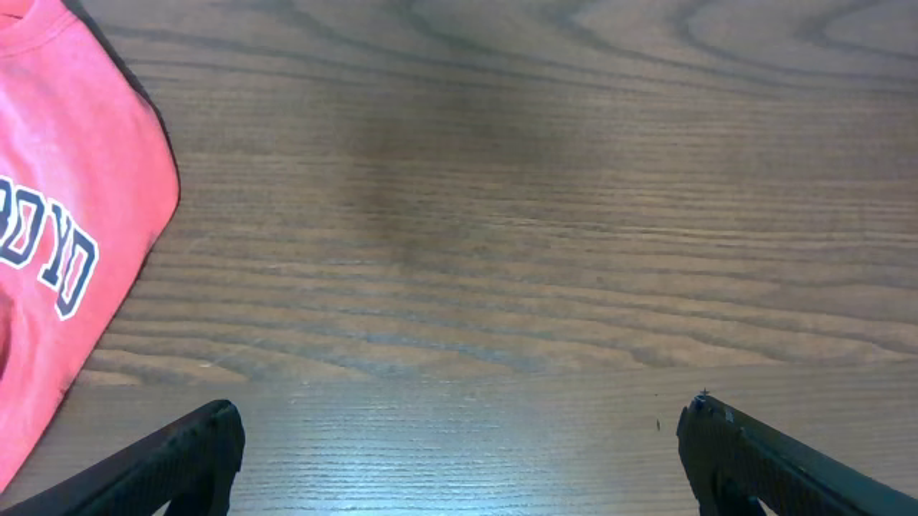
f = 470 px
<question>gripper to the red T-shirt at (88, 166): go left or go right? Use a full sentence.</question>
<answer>The red T-shirt lies to the gripper's left.</answer>
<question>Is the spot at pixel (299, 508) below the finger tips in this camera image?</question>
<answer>Yes.</answer>
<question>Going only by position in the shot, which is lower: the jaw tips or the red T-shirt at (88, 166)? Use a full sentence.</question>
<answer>In the shot, the jaw tips appear lower than the red T-shirt at (88, 166).</answer>
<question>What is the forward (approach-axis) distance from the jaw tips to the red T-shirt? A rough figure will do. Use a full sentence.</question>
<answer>Along the tool axis, the red T-shirt sits beyond the tool tip by 8 inches.</answer>
